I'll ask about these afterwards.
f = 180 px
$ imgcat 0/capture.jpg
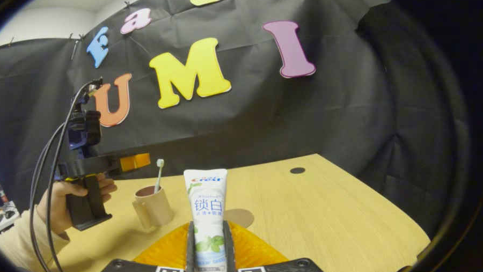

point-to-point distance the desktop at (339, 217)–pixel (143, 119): 35 inches
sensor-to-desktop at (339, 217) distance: 9 inches
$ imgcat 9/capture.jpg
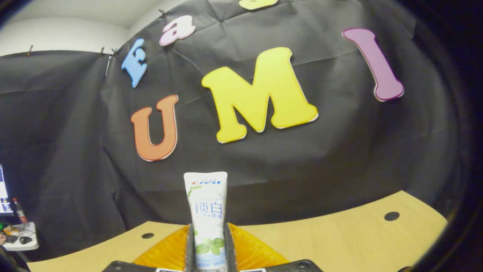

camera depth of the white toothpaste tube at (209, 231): 4 inches
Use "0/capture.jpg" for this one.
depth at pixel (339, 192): 13 inches
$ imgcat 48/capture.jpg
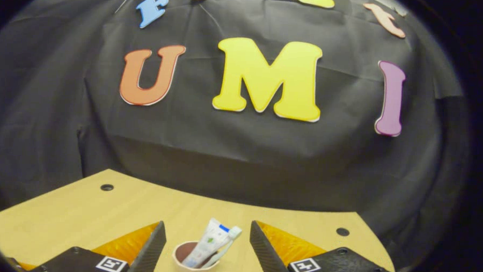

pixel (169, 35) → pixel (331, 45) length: 27 inches
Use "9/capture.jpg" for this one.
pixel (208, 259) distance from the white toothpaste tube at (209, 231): 1 inch
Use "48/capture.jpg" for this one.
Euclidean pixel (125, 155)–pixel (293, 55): 33 inches
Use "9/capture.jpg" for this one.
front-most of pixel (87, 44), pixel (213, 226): Pixel (213, 226)
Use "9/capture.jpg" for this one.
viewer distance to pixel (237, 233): 4 inches
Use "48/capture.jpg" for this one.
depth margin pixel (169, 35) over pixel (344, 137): 5 inches
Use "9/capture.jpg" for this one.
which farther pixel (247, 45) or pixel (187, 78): Pixel (187, 78)
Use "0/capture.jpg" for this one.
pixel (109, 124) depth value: 32 inches
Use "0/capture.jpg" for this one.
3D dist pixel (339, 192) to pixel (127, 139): 38 inches
